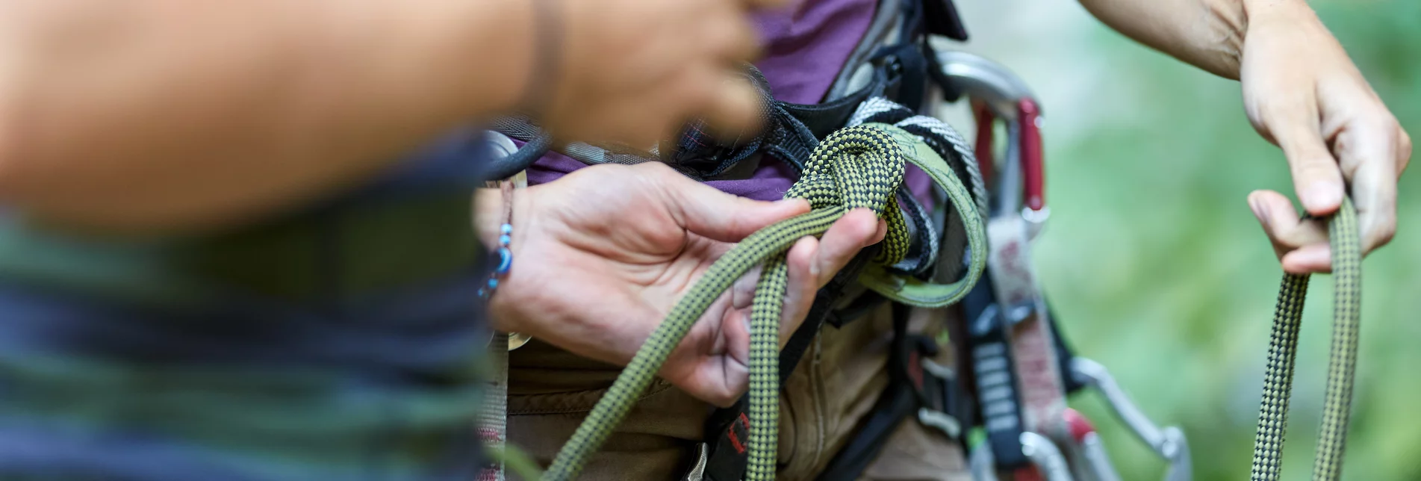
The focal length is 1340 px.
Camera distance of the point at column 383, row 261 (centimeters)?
The point at column 383, row 261 sits about 42.6 centimeters away.
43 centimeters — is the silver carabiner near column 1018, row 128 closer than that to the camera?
nope
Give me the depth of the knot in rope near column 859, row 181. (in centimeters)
Maybe 58.1 centimeters.
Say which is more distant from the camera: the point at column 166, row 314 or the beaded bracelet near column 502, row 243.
The more distant is the beaded bracelet near column 502, row 243.
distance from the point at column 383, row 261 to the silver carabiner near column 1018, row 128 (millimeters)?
501 millimeters or so.
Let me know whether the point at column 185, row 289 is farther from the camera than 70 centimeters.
nope
